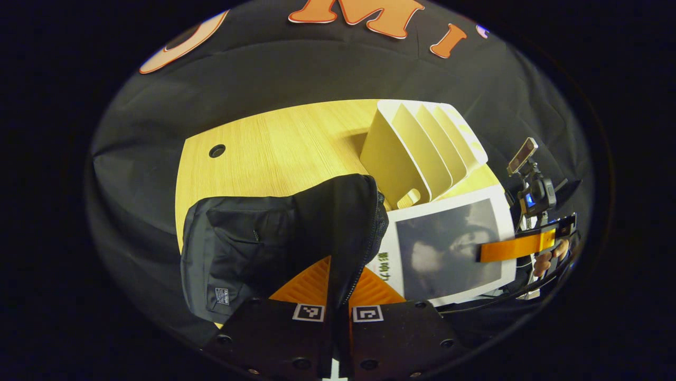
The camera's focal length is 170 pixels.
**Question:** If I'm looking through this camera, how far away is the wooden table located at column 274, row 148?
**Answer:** 44.9 centimeters

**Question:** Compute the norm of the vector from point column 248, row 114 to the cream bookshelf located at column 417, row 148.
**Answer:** 56.6 centimeters

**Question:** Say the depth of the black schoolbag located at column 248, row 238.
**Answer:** 27.0 centimeters

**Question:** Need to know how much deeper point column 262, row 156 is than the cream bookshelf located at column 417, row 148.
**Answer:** 7.8 centimeters

